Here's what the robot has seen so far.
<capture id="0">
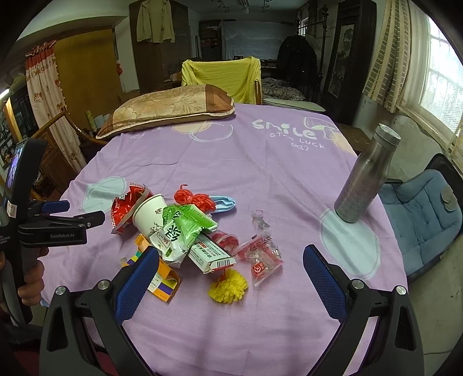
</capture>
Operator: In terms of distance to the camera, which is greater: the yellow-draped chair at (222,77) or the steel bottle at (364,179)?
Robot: yellow-draped chair
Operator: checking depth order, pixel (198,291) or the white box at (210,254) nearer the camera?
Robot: white box at (210,254)
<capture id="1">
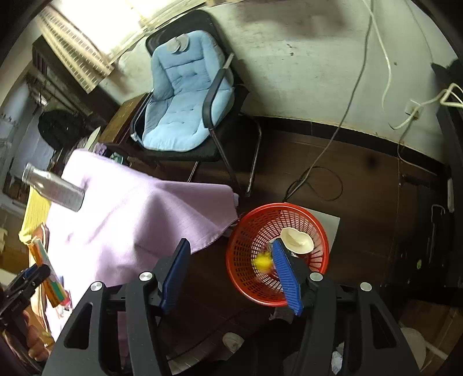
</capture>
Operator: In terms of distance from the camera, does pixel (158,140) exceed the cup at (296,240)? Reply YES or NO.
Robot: YES
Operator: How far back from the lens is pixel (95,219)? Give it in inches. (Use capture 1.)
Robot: 10.4
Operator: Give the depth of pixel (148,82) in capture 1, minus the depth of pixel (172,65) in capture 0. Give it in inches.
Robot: -35.9
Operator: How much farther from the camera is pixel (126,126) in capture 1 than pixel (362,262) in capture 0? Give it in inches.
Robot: 34.2
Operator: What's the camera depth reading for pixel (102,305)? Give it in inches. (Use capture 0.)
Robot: 2.0
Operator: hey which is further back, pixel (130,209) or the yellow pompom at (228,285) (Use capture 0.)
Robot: pixel (130,209)
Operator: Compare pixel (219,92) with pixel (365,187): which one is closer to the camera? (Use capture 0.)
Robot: pixel (365,187)
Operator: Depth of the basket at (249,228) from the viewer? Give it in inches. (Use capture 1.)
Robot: 15.5
